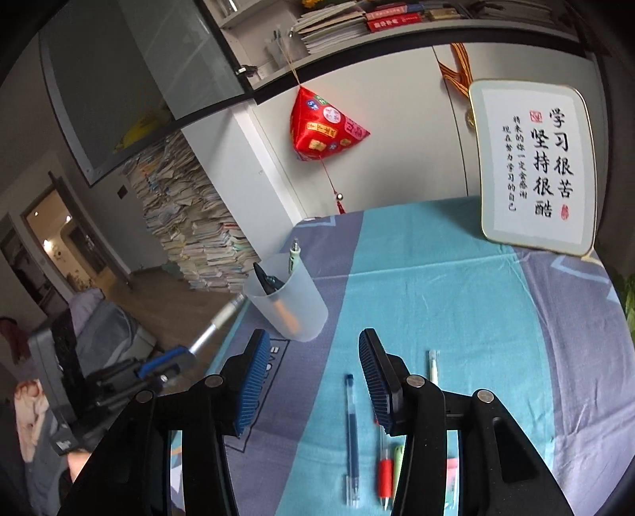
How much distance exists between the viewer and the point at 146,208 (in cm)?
118.2

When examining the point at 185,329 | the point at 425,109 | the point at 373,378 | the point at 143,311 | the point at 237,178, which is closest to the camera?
the point at 373,378

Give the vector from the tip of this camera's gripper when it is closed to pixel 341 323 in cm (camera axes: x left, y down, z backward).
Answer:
(-3.1, 2.9, -17.6)

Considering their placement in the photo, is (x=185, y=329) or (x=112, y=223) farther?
(x=112, y=223)

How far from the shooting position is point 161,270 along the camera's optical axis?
2395 millimetres

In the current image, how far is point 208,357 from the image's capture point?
1110 millimetres

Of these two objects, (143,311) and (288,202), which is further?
(143,311)

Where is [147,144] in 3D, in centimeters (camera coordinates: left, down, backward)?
(32.8, -24.6, -34.5)

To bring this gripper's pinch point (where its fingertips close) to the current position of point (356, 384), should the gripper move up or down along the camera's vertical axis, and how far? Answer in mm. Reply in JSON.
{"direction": "down", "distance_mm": 82}

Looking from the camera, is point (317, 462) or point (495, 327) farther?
point (495, 327)

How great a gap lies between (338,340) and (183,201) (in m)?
1.076

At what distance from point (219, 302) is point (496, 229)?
1.457 meters

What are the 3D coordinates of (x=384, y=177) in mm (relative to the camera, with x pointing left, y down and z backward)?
(-190, -260, -623)

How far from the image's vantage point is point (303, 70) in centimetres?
47.8

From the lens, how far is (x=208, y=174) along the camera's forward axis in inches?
29.02

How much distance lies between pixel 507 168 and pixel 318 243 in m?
0.355

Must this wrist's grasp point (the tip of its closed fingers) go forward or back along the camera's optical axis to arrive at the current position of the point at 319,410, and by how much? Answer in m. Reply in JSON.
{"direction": "forward", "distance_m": 0.097}

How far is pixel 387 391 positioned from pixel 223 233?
115.0 centimetres

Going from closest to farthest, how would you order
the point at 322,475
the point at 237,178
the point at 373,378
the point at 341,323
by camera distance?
1. the point at 373,378
2. the point at 322,475
3. the point at 341,323
4. the point at 237,178

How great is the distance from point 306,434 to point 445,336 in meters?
0.177

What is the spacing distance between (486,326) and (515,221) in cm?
16.1

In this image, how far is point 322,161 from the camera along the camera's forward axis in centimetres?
64.8

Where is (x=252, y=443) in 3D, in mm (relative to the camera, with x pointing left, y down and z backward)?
(70, 191, -216)

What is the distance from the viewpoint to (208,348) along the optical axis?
1.160 meters

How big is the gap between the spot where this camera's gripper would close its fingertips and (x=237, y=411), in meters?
0.069

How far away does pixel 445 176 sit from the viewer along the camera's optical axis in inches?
21.70

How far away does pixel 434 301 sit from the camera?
0.268 m
